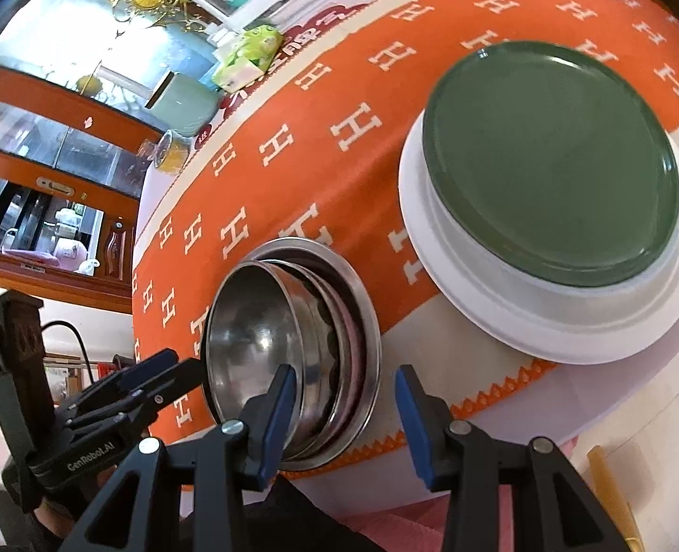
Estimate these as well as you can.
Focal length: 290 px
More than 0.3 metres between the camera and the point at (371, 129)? No
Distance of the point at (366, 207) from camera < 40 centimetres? Yes
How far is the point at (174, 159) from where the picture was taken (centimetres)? About 45.2 centimetres from the camera.
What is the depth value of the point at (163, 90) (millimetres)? Close to 371 millimetres.
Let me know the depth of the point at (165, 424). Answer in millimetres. Looks like 321 millimetres.
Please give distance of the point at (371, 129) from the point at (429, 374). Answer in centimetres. roughly 20.5 centimetres
